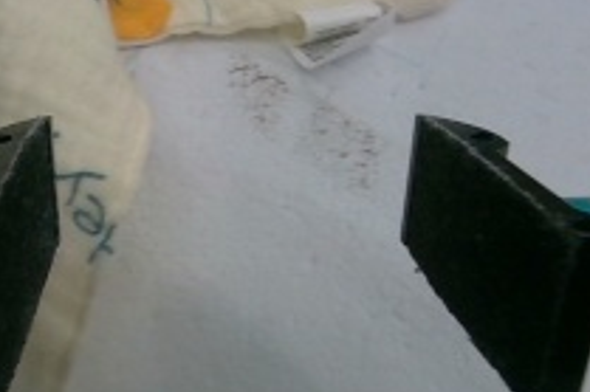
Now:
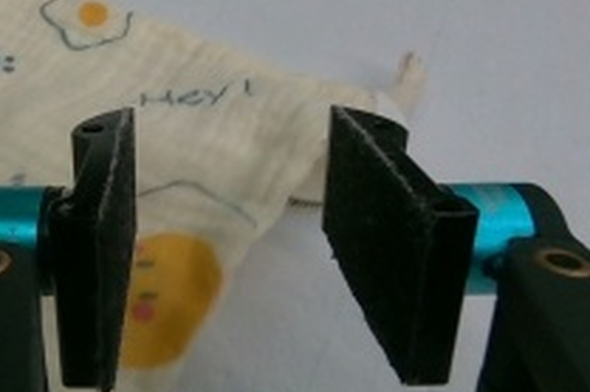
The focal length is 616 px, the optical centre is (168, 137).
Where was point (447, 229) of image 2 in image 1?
on the gripper
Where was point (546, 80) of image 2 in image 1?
out of view
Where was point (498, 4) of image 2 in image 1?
out of view
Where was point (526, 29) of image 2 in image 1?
out of view
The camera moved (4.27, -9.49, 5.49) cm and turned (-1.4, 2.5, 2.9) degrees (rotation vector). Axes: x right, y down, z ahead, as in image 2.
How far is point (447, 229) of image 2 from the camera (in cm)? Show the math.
In image 1: it moves with the camera, so can't triangulate
Depth by eye ≈ 6.8 cm
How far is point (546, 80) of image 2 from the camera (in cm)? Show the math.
In image 1: out of view, so can't triangulate
Depth by eye ≈ 20.8 cm
